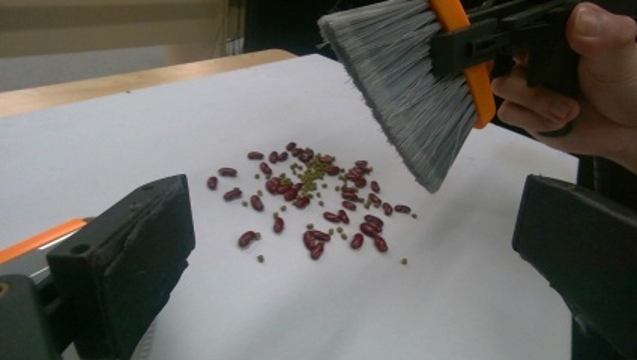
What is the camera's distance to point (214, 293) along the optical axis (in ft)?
0.673

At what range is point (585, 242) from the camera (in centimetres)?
7.0

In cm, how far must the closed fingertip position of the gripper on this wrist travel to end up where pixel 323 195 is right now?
19.2

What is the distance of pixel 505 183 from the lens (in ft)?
1.266

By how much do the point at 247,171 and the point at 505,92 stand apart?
22.9 centimetres

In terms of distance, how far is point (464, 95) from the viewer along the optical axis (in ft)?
0.707

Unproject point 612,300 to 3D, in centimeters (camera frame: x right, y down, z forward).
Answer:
(5.9, 2.4, 6.5)

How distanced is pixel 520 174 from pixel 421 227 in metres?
0.209

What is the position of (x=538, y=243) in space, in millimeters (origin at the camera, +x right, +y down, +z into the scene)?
(57, 17, 82)

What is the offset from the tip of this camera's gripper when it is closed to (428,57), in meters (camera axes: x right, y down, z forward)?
(0.056, -0.079, 0.081)

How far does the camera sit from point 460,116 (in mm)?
217

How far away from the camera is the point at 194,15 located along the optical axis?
1.537 m

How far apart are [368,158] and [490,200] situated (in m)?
0.139

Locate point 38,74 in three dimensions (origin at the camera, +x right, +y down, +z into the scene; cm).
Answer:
(-104.5, -39.4, 121.0)

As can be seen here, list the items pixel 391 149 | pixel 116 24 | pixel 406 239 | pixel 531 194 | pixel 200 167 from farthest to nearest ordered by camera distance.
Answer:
pixel 116 24
pixel 391 149
pixel 200 167
pixel 406 239
pixel 531 194

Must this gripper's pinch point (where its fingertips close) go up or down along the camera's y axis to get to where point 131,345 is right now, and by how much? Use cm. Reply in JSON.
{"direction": "down", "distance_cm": 2.6}

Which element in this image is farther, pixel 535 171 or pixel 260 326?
pixel 535 171

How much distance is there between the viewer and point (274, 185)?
0.296 metres

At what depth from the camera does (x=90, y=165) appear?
278 mm

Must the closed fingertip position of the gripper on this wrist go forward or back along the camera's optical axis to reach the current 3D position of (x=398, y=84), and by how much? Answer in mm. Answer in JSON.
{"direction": "forward", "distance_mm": 73}

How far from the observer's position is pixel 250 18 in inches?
56.30

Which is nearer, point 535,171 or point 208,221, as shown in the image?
point 208,221

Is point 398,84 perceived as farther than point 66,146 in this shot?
No

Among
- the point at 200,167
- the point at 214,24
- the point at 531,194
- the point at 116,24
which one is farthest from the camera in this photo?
the point at 214,24

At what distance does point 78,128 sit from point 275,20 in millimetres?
1150

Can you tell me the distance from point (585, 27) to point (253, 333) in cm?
25.4

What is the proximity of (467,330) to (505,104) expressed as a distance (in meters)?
0.176
